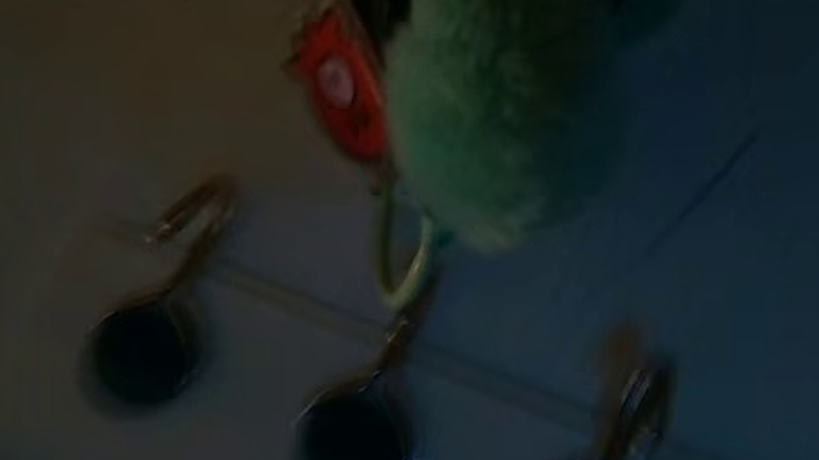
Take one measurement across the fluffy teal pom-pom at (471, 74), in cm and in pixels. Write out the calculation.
True span ≈ 2.3 cm
Edges: (387, 78), (612, 68)
Span in pixels = √((612 - 387)² + (78 - 68)²) = 225 px
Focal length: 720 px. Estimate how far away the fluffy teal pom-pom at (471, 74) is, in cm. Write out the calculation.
Depth = focal length · true span / span in pixels = 720 · 2.3 / 225 = 7.4 cm
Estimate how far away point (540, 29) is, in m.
0.069
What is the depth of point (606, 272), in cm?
16.0
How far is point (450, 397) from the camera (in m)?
0.163
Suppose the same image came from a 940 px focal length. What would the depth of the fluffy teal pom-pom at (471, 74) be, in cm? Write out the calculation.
Depth = focal length · true span / span in pixels = 940 · 2.3 / 225 = 9.6 cm
